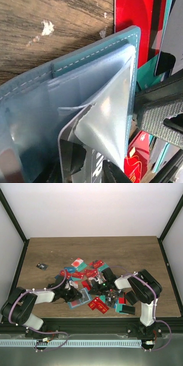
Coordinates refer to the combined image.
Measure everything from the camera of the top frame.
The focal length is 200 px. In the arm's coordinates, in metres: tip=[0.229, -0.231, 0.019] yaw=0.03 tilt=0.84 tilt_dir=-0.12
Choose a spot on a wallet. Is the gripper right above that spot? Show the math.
Wallet: at (68, 79)
Spot straight below the gripper: (78, 170)
Offset right in the image ≈ 0.002 m
Offset up in the image ≈ 0.046 m
Image right, in the arm's axes = (cos(yaw), sin(yaw)) = (cos(0.03), sin(0.03)) = (1.000, 0.030)
Image up, in the arm's axes = (-sin(yaw), cos(yaw)) = (-0.030, 1.000)
Move = offset right × image right + offset up × image up = 0.002 × (1.000, 0.030) + 0.046 × (-0.030, 1.000) = (0.001, 0.046) m
New position = tip + move = (0.229, -0.231) + (0.001, 0.046) = (0.230, -0.185) m
Length of the move = √(0.001² + 0.046²) = 0.046 m
Lined up (within 0.02 m)? 0.046 ≥ 0.02, so no
